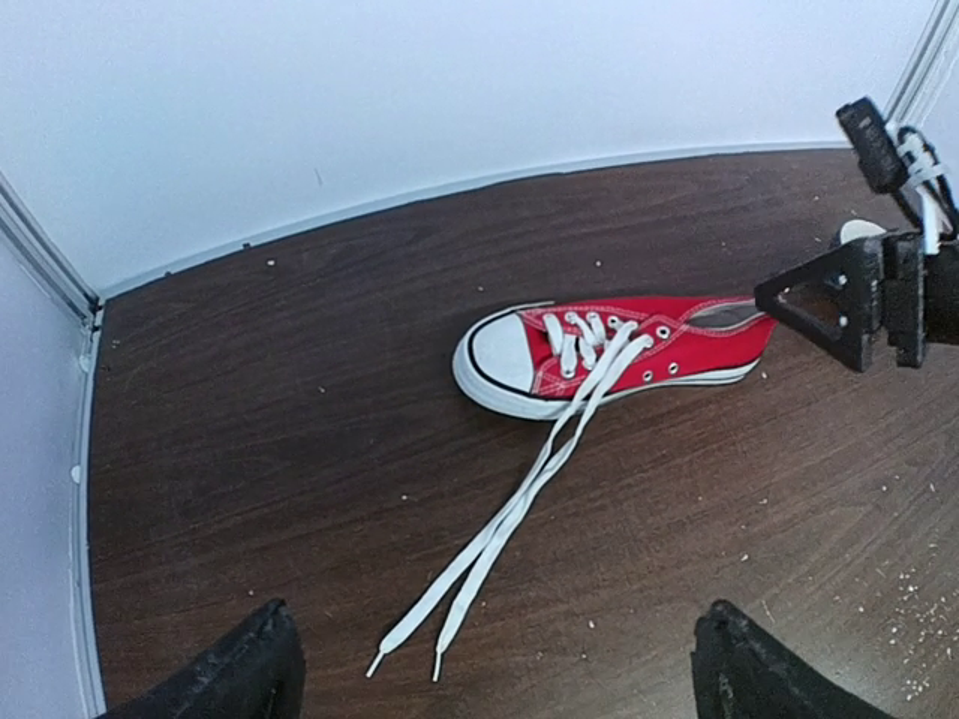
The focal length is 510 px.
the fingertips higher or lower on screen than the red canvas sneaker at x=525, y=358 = Lower.
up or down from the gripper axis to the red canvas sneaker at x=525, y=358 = Down.
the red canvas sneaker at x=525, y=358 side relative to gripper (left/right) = Right.
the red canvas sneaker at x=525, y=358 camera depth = 34.4cm.
